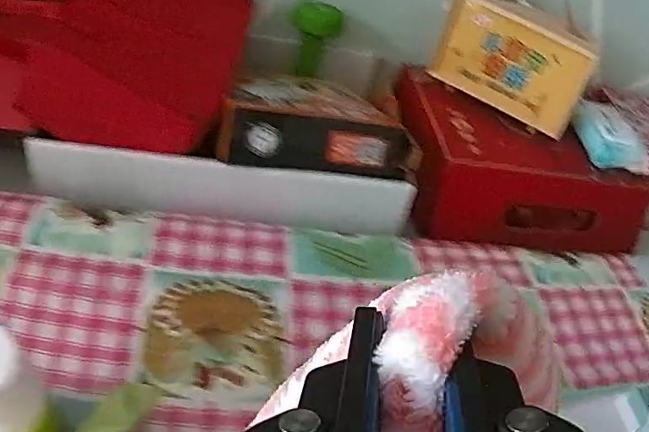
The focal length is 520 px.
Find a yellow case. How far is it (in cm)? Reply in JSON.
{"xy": [519, 53], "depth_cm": 64.6}
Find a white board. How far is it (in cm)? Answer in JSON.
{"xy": [219, 184], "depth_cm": 48.3}
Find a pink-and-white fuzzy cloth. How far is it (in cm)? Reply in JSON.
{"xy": [435, 328], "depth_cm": 10.1}
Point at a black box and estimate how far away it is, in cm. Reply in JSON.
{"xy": [312, 129], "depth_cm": 49.0}
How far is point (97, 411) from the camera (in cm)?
27.6
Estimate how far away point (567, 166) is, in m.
0.653
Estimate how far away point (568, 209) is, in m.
0.649
